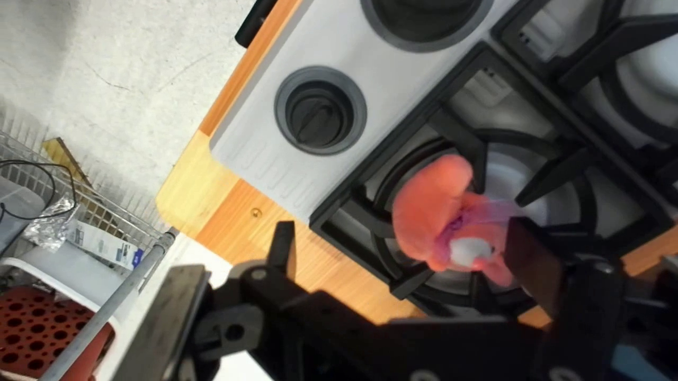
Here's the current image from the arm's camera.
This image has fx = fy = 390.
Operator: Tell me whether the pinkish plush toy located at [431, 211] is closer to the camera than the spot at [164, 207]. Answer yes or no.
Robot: yes
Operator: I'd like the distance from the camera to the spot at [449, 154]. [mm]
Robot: 182 mm
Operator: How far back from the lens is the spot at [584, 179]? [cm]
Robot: 17.9 cm
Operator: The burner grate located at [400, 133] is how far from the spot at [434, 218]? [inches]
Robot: 1.7 in
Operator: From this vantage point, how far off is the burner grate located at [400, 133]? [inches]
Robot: 7.4 in
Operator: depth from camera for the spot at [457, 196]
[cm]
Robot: 17.8 cm
